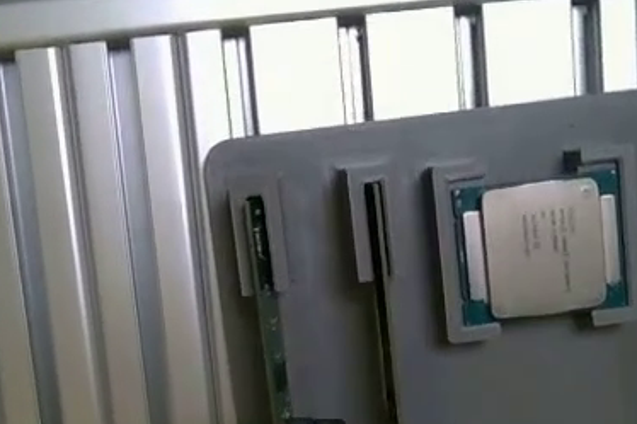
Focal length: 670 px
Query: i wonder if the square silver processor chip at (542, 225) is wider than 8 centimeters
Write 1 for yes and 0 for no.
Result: 0
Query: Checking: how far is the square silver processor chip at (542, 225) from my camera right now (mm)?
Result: Looks like 212 millimeters.
